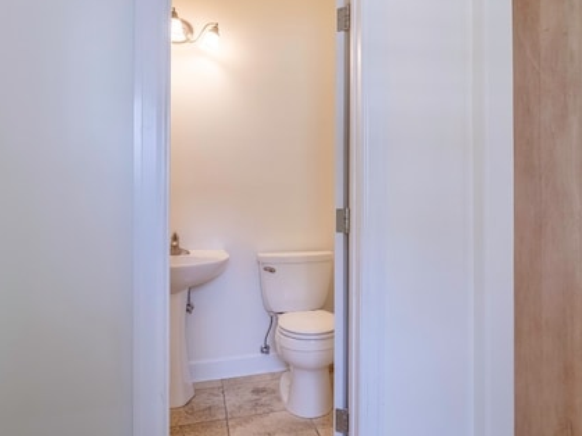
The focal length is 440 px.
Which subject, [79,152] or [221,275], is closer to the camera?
[79,152]

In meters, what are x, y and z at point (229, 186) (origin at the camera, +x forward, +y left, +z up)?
(2.79, 0.37, 0.20)

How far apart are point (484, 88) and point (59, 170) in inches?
53.7

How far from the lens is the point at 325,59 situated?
111 inches

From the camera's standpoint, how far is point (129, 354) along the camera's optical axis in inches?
54.9

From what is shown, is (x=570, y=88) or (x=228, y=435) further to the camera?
(x=228, y=435)

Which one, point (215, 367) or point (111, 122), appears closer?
point (111, 122)

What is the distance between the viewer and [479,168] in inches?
58.0

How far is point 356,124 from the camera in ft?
4.85

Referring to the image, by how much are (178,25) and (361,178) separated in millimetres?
1656

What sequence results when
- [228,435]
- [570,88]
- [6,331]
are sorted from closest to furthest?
[6,331] < [570,88] < [228,435]

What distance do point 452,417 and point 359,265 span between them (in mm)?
665

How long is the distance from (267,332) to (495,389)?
1.64 metres

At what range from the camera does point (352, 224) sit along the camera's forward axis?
61.5 inches

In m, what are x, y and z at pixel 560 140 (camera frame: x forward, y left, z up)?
(1.60, -1.08, 0.31)

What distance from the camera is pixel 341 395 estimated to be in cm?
166

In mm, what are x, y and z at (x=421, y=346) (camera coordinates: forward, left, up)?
(1540, -469, -457)

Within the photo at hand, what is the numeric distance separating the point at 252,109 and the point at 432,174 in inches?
61.2

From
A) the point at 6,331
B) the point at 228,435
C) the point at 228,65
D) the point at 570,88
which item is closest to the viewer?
the point at 6,331

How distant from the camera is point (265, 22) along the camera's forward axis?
2.75m

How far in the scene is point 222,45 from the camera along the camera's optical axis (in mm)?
2708

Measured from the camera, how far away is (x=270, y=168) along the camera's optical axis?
9.30ft

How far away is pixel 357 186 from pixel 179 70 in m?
1.67
